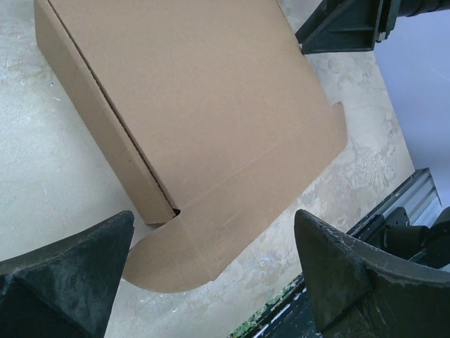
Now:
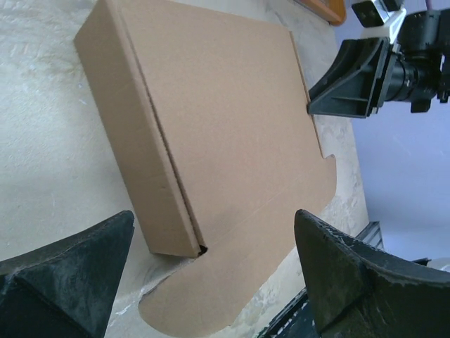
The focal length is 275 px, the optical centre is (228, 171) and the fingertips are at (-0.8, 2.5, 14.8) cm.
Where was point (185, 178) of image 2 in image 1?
[146, 148]
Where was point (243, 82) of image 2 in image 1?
[207, 43]
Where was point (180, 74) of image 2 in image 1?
[127, 51]
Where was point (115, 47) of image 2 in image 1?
[59, 40]
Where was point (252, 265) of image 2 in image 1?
[238, 223]
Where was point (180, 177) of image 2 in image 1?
[141, 149]
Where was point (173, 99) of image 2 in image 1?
[122, 76]
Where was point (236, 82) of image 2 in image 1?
[198, 45]
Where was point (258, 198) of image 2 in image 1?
[241, 156]
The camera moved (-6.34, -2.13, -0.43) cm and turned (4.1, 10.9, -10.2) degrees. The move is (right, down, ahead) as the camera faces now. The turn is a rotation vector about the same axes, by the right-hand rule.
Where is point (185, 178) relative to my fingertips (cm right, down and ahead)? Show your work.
Same point in image 1: (146, 148)
Lens distortion: small
With the camera's turn undone = (146, 148) rotated by (-4.1, -10.9, 10.2) degrees = (90, 147)
Parallax in x = 90 - 185 = -95 px
Pixels from centre = 90 - 228 = -138 px
Depth = (focal length * move right - pixels from centre * move ahead) / parallax = (275 * (-6.34) - (-138) * (-0.43)) / (-95) = (-1743.5 - 59.34) / (-95) = -1802.84 / (-95) = 19.0 cm
Right of the camera = (x - centre x) * depth / focal length = (185 - 228) * 19.0 / 275 = -3.0 cm
Down from the camera = (y - centre y) * depth / focal length = (178 - 171) * 19.0 / 275 = 0.5 cm
Offset = (right, down, depth) - fingertips = (-3.0, 0.5, 19.0) - (-0.8, 2.5, 14.8) = (-2.2, -2.0, 4.2) cm
Between the fingers? no
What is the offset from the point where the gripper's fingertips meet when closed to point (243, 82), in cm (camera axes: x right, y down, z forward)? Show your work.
Same point in image 1: (207, 43)
Lens distortion: small
With the camera's turn undone = (207, 43) rotated by (-4.1, -10.9, 10.2) degrees = (176, 57)
Parallax in x = 176 - 243 = -67 px
Pixels from centre = 176 - 228 = -52 px
Depth = (focal length * move right - pixels from centre * move ahead) / parallax = (275 * (-6.34) - (-52) * (-0.43)) / (-67) = (-1743.5 - 22.36) / (-67) = -1765.86 / (-67) = 26.4 cm
Right of the camera = (x - centre x) * depth / focal length = (243 - 228) * 26.4 / 275 = 1.4 cm
Down from the camera = (y - centre y) * depth / focal length = (82 - 171) * 26.4 / 275 = -8.5 cm
Offset = (right, down, depth) - fingertips = (1.4, -8.5, 26.4) - (-0.8, 2.5, 14.8) = (2.2, -11.0, 11.6) cm
Between the fingers? no
